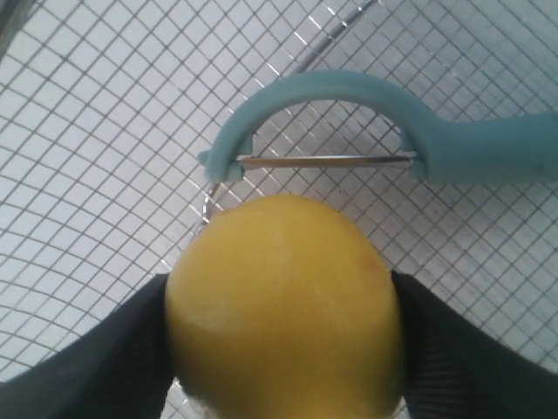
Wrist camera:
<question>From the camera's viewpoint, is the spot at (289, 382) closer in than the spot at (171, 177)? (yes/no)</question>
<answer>yes</answer>
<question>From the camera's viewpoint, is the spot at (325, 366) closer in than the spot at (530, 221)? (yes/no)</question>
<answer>yes</answer>
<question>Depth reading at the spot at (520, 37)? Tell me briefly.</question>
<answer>Close to 14.5 cm.</answer>
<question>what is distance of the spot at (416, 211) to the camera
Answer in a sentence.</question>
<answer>I'd say 15.1 cm.</answer>
